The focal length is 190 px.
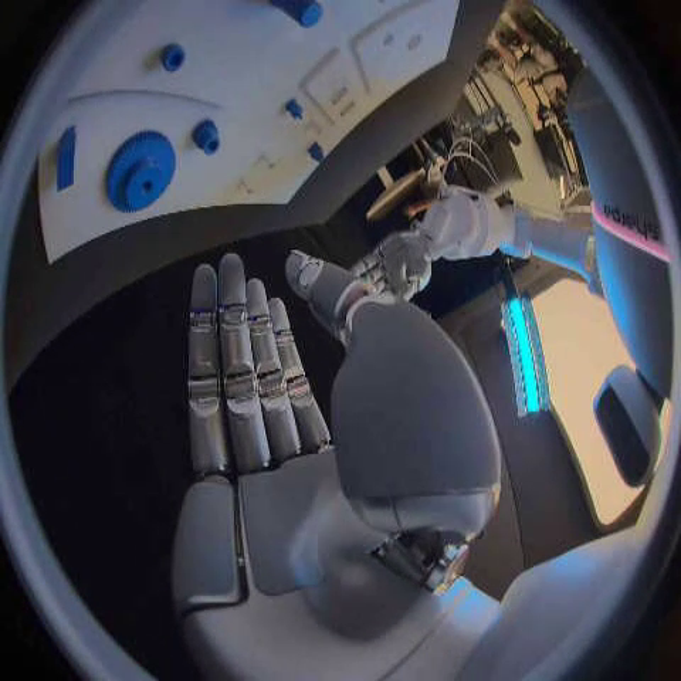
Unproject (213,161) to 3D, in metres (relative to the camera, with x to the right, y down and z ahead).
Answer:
(-0.128, -0.152, 0.143)

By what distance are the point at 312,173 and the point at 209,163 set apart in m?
0.24

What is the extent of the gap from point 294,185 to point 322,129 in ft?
0.38

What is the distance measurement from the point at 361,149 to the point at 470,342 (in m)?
2.56

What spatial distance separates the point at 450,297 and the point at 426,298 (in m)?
0.38

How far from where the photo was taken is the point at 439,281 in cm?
248.9

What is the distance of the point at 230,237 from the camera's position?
315 millimetres

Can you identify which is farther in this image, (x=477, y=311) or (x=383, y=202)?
(x=477, y=311)

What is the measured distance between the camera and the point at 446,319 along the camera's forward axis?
8.549 feet

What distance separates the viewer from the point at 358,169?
1.486 feet

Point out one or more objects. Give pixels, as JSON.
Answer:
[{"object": "gear", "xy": [139, 172]}]

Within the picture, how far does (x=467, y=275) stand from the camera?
2320 millimetres

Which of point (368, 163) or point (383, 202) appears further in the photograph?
point (383, 202)

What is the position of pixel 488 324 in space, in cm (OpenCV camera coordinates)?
(210.8, -17.7, 211.9)

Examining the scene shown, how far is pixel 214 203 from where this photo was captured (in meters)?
0.20

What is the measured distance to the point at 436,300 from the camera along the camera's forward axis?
2610 millimetres

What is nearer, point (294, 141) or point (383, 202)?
point (294, 141)

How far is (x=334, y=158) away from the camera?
32.3 cm
